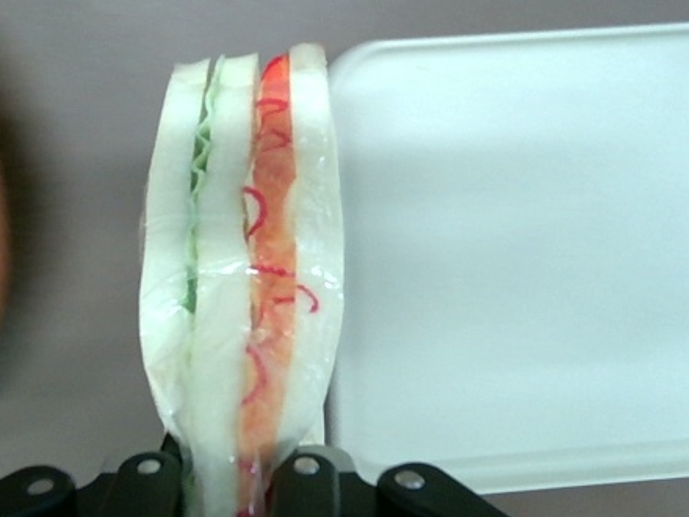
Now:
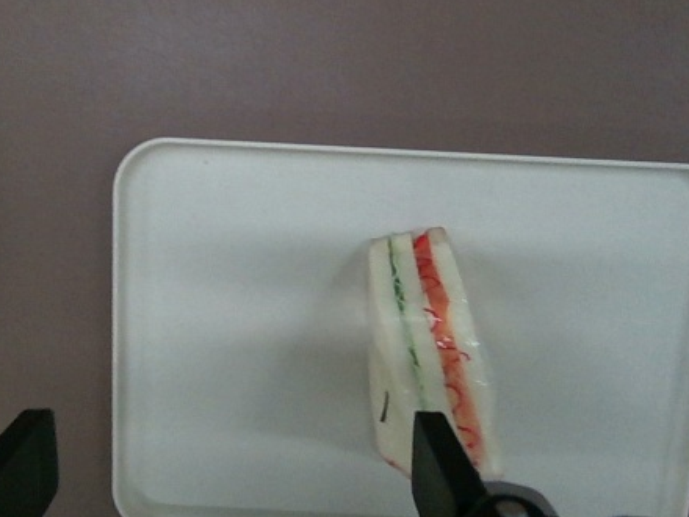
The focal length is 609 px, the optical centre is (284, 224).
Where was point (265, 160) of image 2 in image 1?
[497, 59]
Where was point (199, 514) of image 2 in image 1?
hidden
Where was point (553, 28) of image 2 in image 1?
out of view
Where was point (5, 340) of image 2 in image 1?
hidden
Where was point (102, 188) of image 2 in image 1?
hidden
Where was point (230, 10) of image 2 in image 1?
out of view
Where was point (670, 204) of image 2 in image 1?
out of view
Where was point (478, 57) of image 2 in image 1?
out of view
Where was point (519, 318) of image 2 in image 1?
out of view
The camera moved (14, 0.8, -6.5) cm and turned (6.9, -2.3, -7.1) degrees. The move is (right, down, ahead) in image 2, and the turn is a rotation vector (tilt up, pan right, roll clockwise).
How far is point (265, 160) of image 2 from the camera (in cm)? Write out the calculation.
Same point in image 1: (497, 59)
Lens distortion: small
Corrected for the turn = (497, 59) rotated by (-6.9, 2.3, 7.1) degrees = (534, 162)
Parallax in x = 534 - 265 = 269 px
Pixels from centre = 534 - 284 = 250 px
Depth = (focal length * move right - pixels from centre * move ahead) / parallax = (609 * 14 - 250 * (-6.5)) / 269 = (8526 - (-1625)) / 269 = 10151 / 269 = 37.7 cm
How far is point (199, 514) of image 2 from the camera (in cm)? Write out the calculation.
Same point in image 1: hidden, so can't triangulate
Depth by eye: about 41.1 cm
